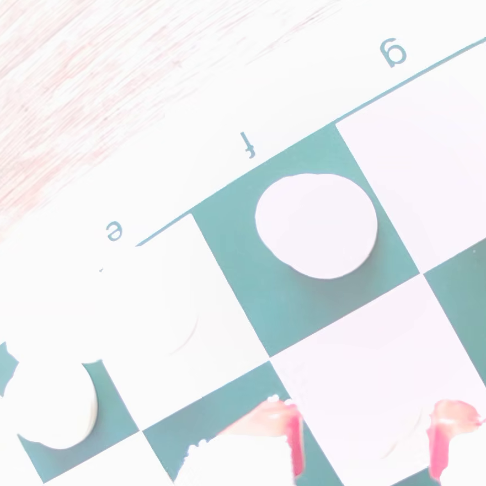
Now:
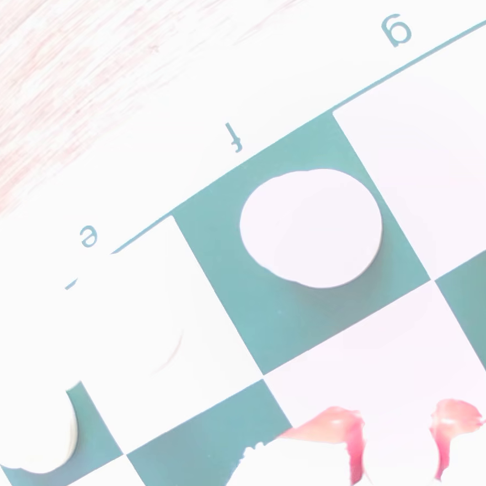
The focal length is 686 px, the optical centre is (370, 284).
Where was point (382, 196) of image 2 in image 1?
[378, 198]
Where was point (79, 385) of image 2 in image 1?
[99, 363]
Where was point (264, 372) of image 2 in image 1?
[270, 355]
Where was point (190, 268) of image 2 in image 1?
[206, 260]
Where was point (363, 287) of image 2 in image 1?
[360, 279]
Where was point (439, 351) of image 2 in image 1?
[427, 337]
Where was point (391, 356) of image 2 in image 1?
[384, 341]
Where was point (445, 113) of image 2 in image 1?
[435, 126]
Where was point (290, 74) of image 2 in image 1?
[299, 90]
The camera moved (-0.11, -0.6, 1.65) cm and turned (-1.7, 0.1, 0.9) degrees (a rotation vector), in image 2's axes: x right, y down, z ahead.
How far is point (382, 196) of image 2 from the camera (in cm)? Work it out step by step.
In image 1: (378, 198)
Lens distortion: small
With the camera's turn undone = (378, 198) rotated by (1.7, -0.1, -0.9) degrees = (375, 177)
Parallax in y = 177 − 196 = -19 px
Pixels from centre = 177 − 284 = -107 px
Depth = (focal length × move down − pixels from centre × move ahead) ÷ parallax = (686 × (-0.6) − (-107) × 1.65) ÷ (-19) = (-411.6 − (-176.55)) ÷ (-19) = -235.05 ÷ (-19) = 12.4 cm
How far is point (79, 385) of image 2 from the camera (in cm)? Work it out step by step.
In image 1: (99, 363)
Lens distortion: too large to triangulate
Estimated depth ≈ 13.6 cm
